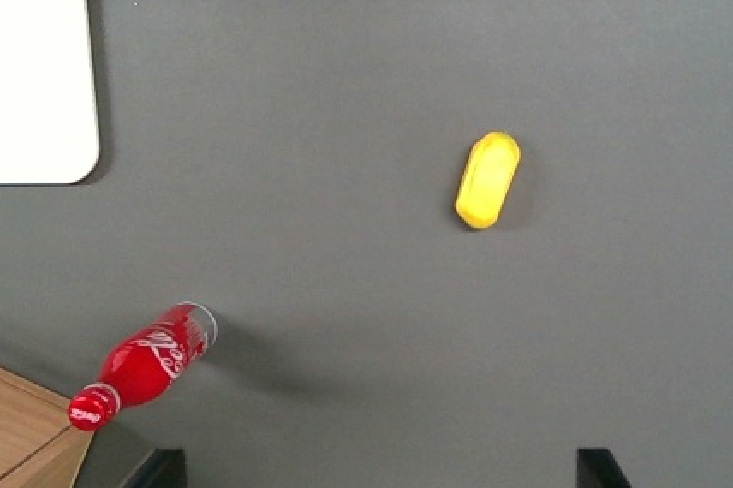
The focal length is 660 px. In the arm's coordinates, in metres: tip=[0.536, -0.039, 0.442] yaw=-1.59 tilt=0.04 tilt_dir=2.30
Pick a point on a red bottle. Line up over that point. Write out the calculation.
Red bottle: pixel (154, 355)
Spot straight below the gripper: (423, 214)
Error right in the image ≈ -0.212 m
Error up in the image ≈ -0.096 m
Image right, in the arm's axes = (cos(yaw), sin(yaw)) = (cos(-1.59), sin(-1.59)) = (-0.019, -1.000)
Image up, in the arm's axes = (-sin(yaw), cos(yaw)) = (1.000, -0.019)
Move = error right · image right + error up · image up = -0.212 · (-0.019, -1.000) + (-0.096) · (1.000, -0.019) = (-0.092, 0.214) m
Goal = tip + move = (0.536, -0.039) + (-0.092, 0.214) = (0.444, 0.175) m
Length of the move = √((-0.092)² + 0.214²) = 0.233 m
Lined up to begin with (within 0.02 m)? 0.233 ≥ 0.02, so no
